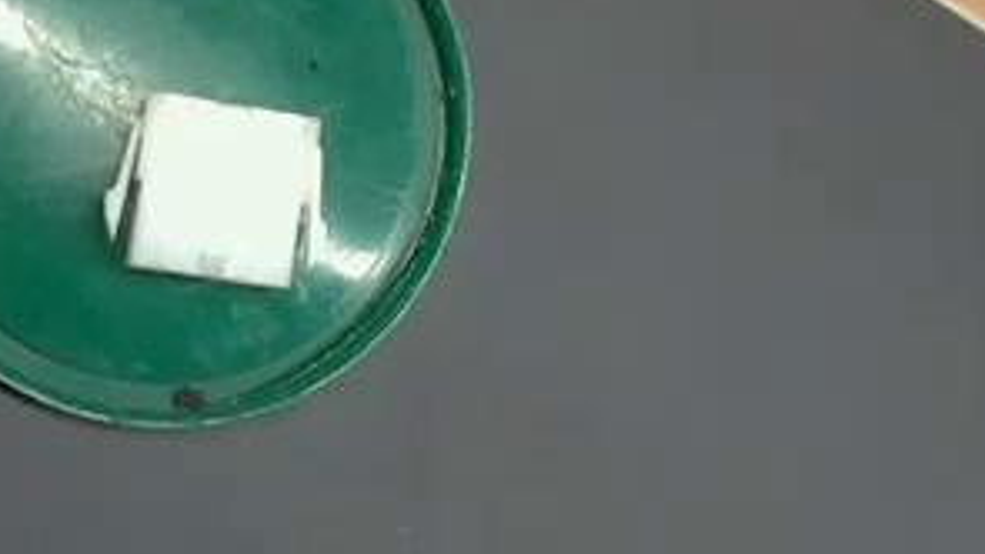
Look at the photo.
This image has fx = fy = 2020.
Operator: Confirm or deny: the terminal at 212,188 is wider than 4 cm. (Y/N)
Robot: N
